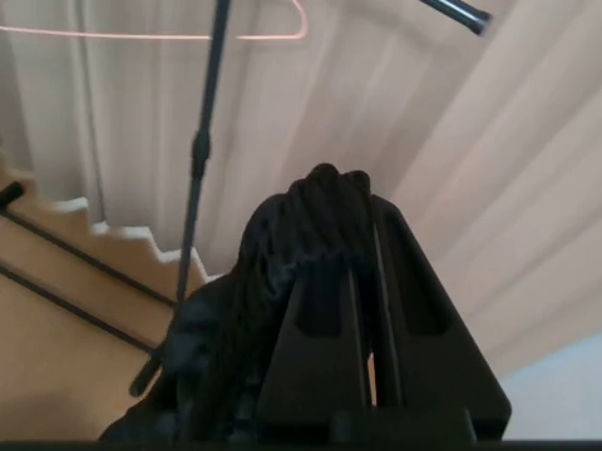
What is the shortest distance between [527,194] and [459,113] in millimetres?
228

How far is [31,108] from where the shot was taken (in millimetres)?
1189

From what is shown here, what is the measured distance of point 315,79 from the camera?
832 mm

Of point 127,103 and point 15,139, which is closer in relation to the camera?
point 127,103

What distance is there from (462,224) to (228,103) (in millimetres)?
602

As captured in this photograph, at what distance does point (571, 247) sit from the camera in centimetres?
83.8

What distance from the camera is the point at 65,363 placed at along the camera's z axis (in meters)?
1.174

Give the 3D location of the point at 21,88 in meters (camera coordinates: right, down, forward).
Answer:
(-0.756, -0.374, 1.143)

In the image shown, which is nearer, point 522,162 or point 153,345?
point 522,162

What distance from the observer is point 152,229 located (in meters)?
1.445

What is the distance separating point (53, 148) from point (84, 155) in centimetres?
16.6

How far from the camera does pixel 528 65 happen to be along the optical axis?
2.108ft

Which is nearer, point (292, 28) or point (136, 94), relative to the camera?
point (292, 28)

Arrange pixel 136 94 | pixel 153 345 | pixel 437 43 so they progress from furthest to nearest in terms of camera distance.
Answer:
1. pixel 153 345
2. pixel 136 94
3. pixel 437 43

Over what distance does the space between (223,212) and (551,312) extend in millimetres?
930

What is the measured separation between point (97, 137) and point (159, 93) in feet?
0.962

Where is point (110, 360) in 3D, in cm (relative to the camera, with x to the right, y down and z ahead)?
(-55.0, 39.3, 121.1)

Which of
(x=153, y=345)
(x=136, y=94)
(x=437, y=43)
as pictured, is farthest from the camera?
(x=153, y=345)

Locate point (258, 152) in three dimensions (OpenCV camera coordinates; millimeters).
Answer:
(-101, -182, 1024)

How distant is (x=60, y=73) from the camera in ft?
3.630

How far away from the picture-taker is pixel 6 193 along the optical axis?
1.430m

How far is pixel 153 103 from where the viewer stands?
1032mm

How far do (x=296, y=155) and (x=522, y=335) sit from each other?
79.5 cm
